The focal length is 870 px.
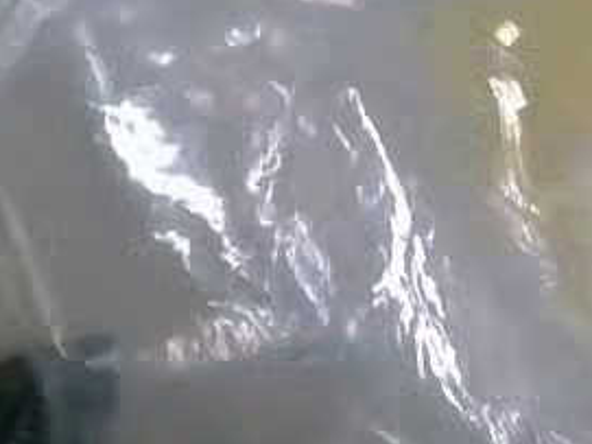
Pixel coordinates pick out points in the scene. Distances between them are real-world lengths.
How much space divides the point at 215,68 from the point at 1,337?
1.56 inches

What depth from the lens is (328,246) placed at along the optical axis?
0.11 metres

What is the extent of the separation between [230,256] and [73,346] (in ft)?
0.07

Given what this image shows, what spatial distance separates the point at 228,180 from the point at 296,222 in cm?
1.1

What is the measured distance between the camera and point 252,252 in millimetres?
105

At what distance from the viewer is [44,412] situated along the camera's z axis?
7.9cm

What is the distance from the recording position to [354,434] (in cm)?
10.8

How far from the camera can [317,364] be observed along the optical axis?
10.7 centimetres

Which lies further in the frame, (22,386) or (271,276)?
(271,276)

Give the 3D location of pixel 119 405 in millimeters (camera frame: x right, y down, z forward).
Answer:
(-19, 20, 92)

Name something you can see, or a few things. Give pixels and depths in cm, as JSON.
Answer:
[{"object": "bag", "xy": [374, 204], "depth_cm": 11.8}]

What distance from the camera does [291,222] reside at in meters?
0.11

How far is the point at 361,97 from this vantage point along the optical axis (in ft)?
0.41

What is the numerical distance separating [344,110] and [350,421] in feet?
0.14

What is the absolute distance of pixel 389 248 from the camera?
0.12 m

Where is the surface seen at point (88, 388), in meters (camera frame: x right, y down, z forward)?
(-0.022, 0.018, 0.090)
